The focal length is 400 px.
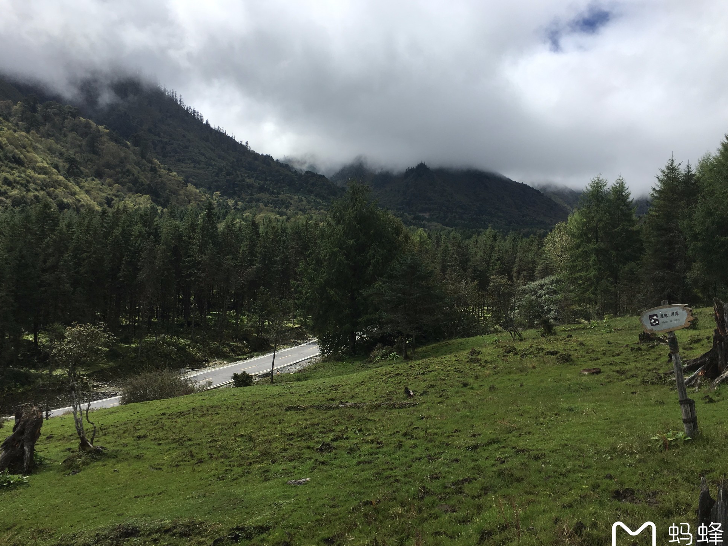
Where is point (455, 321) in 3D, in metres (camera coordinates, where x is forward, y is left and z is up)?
(46.60, -10.73, -5.64)

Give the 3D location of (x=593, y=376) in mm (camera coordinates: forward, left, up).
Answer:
(20298, -11754, -5311)

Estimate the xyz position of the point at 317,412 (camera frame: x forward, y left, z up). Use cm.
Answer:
(2205, 255, -768)

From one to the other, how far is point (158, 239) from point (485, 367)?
70.5 m

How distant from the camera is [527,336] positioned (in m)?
35.0

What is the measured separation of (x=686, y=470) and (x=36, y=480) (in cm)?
2207

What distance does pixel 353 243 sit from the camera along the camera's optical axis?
4410 centimetres

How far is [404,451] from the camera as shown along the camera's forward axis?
1462 centimetres

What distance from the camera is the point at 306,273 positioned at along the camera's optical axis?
157ft

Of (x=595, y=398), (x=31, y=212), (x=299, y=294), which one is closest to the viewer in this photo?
(x=595, y=398)

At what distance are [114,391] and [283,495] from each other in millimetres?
48083

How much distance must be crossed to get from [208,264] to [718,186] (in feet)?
219

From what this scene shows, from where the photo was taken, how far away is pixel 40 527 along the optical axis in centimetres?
1201

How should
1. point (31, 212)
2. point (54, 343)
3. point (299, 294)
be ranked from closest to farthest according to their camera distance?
point (54, 343) → point (299, 294) → point (31, 212)

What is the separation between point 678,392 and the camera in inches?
428

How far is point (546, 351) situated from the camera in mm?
26016

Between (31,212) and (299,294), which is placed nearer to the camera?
(299,294)

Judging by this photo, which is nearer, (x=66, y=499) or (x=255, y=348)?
(x=66, y=499)

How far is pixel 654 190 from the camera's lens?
45.4 metres

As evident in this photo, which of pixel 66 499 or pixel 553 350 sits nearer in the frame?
pixel 66 499

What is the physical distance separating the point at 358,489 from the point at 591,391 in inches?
490

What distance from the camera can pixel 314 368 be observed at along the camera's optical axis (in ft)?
141

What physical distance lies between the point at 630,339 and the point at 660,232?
78.3ft
